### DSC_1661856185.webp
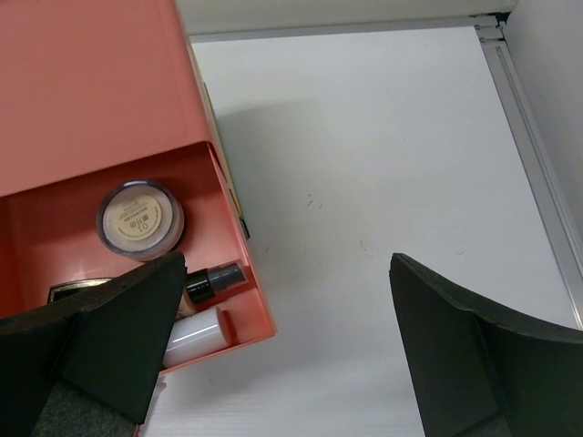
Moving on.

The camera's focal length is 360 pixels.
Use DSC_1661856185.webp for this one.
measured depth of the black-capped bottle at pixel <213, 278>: 0.26 m
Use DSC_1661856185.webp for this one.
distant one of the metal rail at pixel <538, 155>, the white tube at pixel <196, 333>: the metal rail
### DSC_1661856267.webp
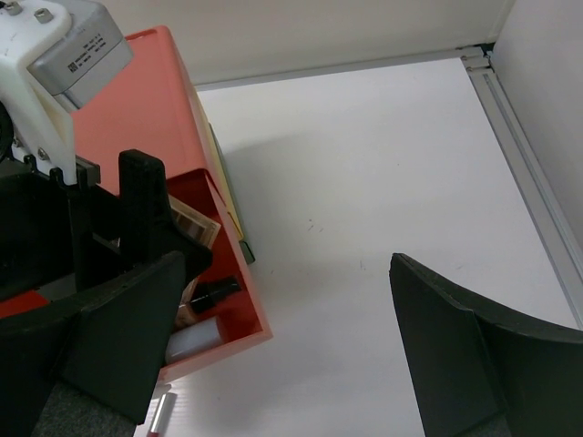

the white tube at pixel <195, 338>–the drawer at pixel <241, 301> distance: 0.05 m
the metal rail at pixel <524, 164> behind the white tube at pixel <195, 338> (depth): 0.25 m
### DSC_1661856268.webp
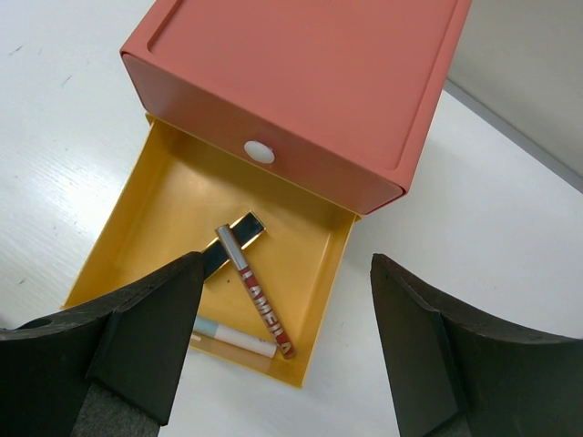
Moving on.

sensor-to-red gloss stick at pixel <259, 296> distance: 0.31 m
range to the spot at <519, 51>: 0.45 m
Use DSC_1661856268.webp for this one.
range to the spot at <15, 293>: 0.35 m
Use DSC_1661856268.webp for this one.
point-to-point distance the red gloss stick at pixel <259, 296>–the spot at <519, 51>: 0.44 m
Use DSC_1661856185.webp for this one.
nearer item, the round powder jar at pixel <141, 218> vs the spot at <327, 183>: the round powder jar at pixel <141, 218>
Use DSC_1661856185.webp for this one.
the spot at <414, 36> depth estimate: 0.58 m
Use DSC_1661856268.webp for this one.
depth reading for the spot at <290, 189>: 0.35 m
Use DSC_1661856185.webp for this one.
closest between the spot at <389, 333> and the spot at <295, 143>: the spot at <389, 333>
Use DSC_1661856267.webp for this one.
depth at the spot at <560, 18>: 0.49 m
